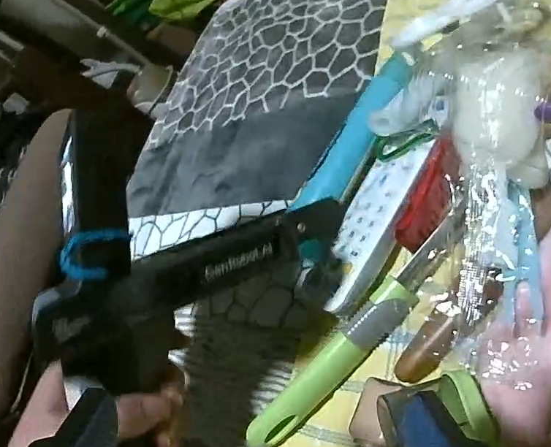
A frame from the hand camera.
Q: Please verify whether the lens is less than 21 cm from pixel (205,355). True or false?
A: false
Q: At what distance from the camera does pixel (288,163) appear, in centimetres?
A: It's about 35.4 cm away.
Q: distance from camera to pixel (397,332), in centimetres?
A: Around 22.8 cm.
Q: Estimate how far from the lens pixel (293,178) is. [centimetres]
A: Around 34.3 cm.
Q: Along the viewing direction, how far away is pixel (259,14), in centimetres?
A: It's roughly 52.1 cm from the lens.
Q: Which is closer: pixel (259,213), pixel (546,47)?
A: Pixel (546,47), it seems.
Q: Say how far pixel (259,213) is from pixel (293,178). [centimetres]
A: approx 3.8 cm
